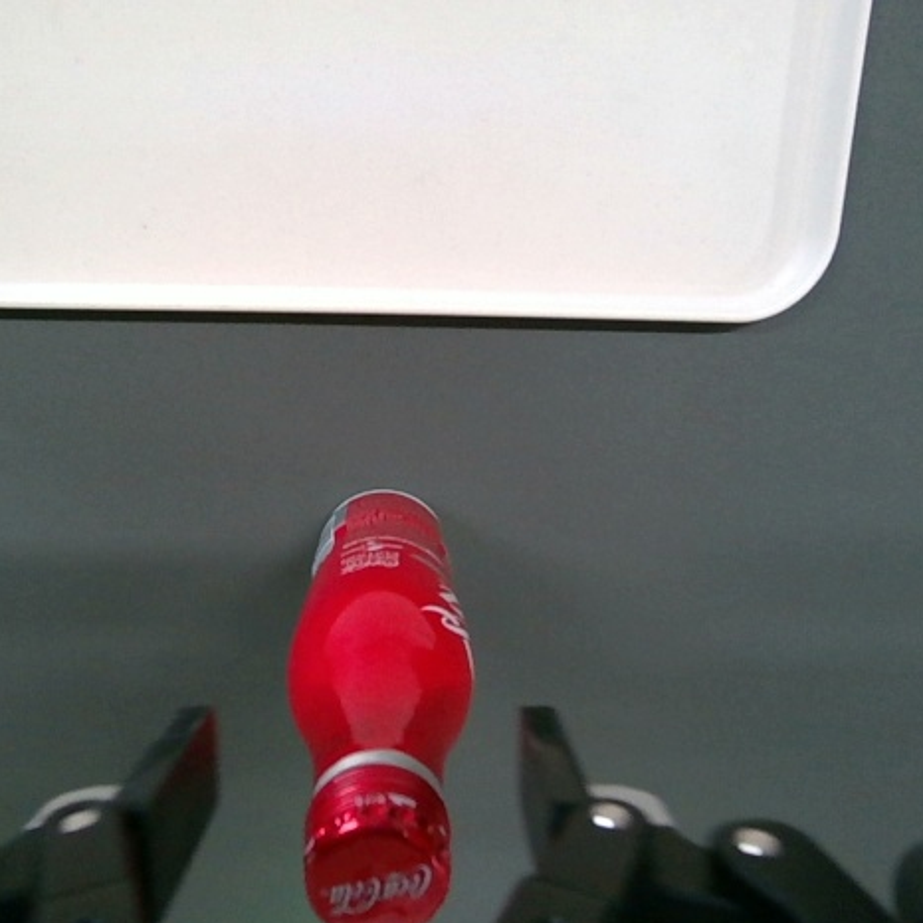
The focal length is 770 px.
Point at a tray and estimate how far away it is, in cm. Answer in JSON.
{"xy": [309, 157], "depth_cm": 28.0}
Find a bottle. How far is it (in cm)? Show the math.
Location: (381, 648)
Edge pixels: (294, 716), (466, 716)
Apparent size = 466 − 294 = 172 px
Real size ≈ 4.0 cm
Distance = focal length × real size / apparent size = 770 × 4.0 / 172 = 17.9 cm
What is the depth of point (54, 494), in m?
0.305
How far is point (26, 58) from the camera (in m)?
0.267
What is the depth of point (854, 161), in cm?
28.8
